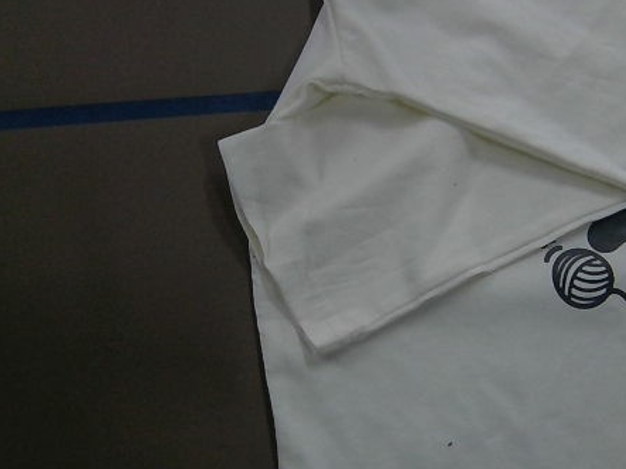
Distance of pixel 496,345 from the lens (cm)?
31.0 centimetres.
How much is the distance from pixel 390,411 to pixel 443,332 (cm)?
4.5 centimetres.
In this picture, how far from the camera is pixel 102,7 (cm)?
34.6 centimetres.
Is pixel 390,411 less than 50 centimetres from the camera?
Yes.
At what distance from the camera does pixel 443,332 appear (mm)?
311 millimetres.
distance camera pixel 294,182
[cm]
32.6 centimetres.
